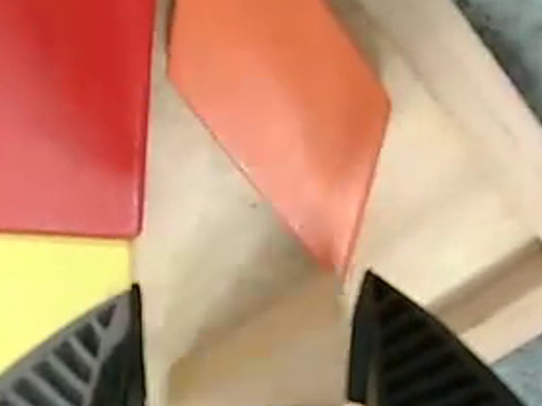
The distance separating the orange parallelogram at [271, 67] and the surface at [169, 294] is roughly 5 cm.
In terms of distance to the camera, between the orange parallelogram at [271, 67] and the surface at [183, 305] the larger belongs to the surface at [183, 305].
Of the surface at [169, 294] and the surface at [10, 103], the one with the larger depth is the surface at [169, 294].
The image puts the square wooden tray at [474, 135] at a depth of 13 cm.
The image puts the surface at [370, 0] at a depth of 12 cm.
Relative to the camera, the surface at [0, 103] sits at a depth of 12 cm.
